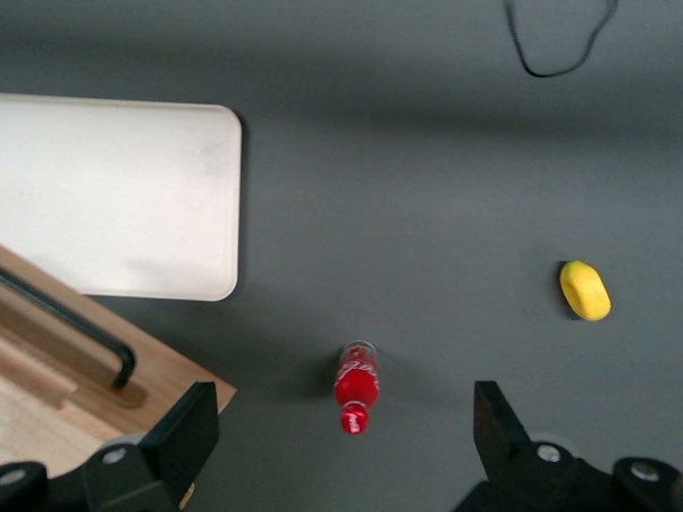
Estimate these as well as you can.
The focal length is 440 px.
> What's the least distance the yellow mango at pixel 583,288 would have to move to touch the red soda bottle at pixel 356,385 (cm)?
26.7
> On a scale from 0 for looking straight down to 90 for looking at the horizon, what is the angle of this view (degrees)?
8
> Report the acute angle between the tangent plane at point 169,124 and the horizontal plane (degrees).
1
